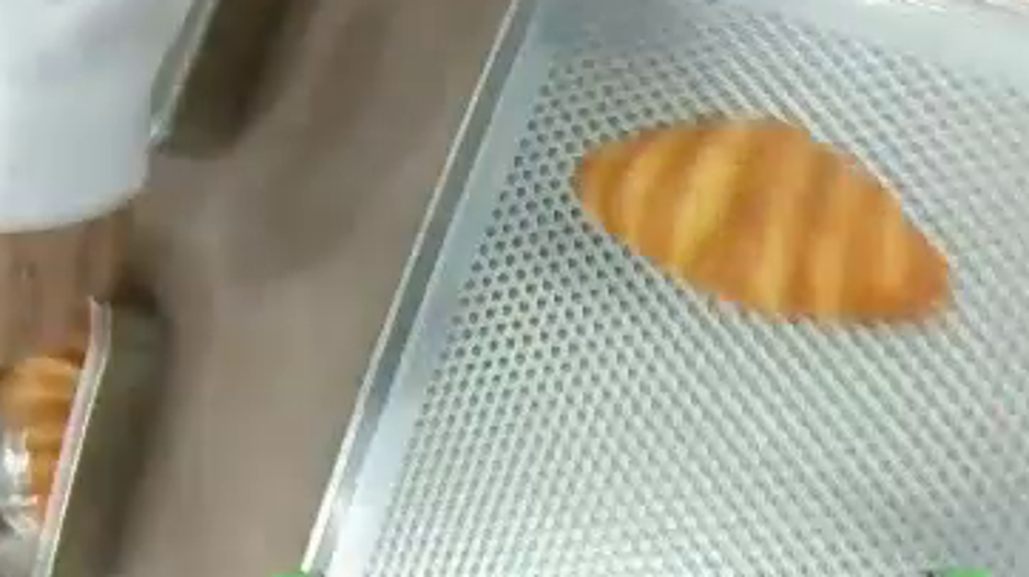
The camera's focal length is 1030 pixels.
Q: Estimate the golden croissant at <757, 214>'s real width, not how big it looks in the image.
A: In reality, the golden croissant at <757, 214> is 0.066 m wide.
